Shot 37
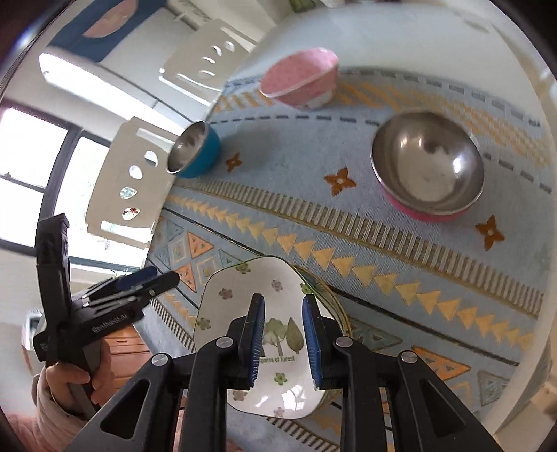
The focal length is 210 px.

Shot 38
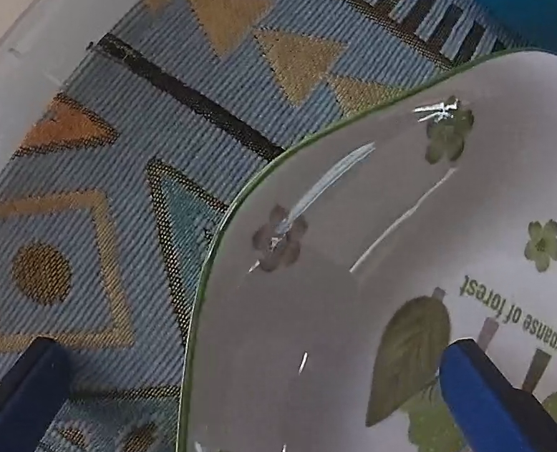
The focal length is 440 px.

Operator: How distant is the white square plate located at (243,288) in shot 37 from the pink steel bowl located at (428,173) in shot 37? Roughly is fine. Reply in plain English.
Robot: It's about 0.26 meters.
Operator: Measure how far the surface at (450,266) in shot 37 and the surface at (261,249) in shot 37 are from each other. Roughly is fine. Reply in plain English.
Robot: About 0.24 meters, straight-line.
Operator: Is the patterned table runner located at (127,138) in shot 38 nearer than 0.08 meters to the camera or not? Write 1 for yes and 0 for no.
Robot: 0
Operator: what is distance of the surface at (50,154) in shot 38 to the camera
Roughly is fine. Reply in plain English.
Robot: The depth is 0.11 meters.
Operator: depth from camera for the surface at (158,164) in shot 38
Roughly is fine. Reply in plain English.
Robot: 0.12 meters, roughly.
